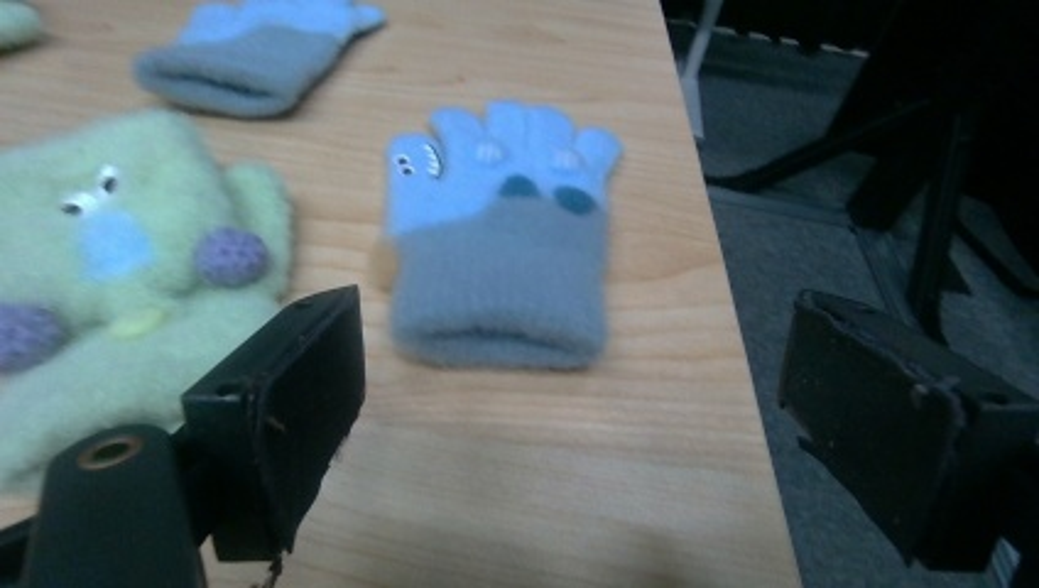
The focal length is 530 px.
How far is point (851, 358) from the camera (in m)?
0.076
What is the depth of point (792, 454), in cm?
83.0
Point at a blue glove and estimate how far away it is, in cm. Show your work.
Position in the image: (503, 241)
Edges: (386, 228), (608, 242)
Apparent size = sqrt((608 - 386)**2 + (242 - 228)**2) = 222 px
Actual size ~ 7.0 cm
Distance = focal length * actual size / apparent size = 530 * 7.0 / 222 = 16.7 cm
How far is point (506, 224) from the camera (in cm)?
16.4
